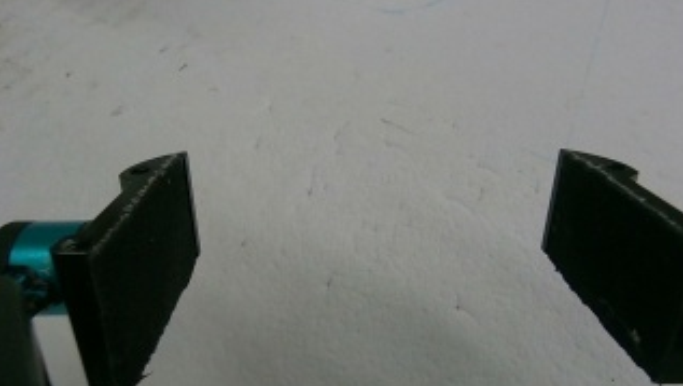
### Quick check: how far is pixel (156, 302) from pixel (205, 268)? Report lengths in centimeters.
4.9 cm.

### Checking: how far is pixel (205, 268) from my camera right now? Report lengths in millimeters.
135 mm.

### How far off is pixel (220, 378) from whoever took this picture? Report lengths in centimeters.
11.8 cm.

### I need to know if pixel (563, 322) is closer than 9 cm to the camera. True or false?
False.

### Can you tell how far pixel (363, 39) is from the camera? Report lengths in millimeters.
204 mm.

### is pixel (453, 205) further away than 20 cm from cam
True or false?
False.

